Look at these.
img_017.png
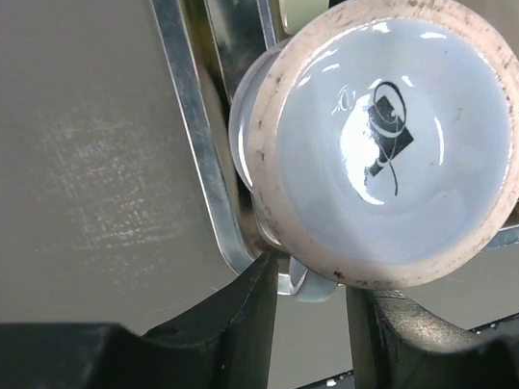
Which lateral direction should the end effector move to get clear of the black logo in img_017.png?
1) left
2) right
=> 1
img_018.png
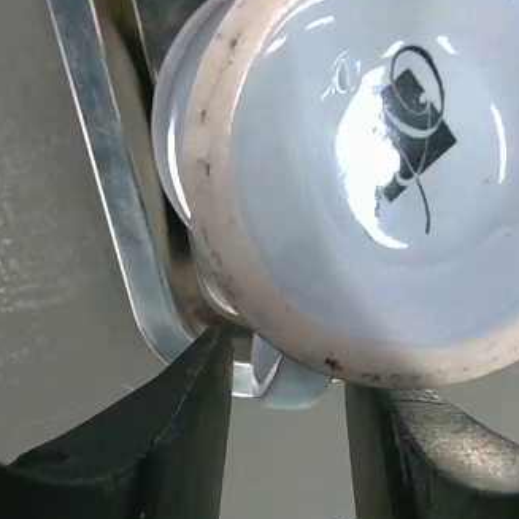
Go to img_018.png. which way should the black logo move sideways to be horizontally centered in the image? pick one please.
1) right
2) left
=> 2
